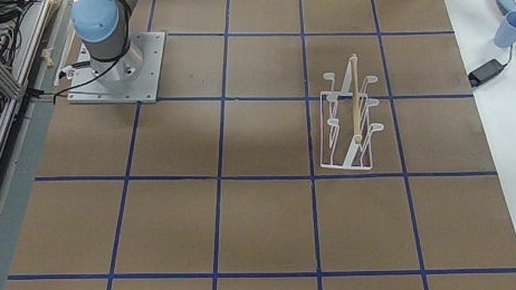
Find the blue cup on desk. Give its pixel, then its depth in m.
(515, 22), 1.315 m
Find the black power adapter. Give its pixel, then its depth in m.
(476, 77), 1.279 m
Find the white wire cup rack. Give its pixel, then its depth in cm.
(344, 113), 114.6 cm
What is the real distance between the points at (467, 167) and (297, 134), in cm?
44.7
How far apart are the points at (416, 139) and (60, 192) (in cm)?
93.6
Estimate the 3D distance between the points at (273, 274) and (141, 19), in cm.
88.9
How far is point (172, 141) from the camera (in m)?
1.117
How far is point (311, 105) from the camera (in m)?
1.167
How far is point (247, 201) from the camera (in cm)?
103.1
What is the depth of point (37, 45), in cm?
214.7
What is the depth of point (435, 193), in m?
1.036
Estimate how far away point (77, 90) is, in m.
1.180
